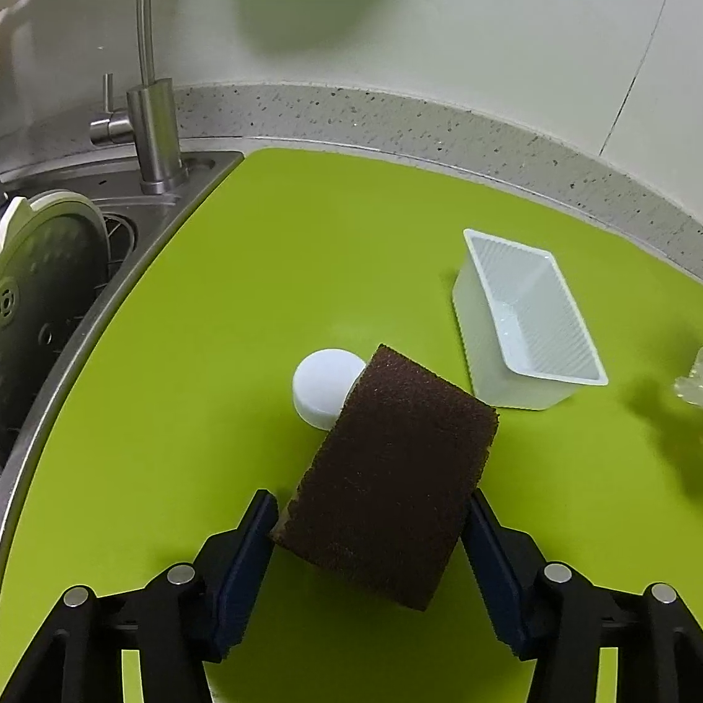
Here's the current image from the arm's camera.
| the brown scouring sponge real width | 4.7cm |
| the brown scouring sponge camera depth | 10.1cm |
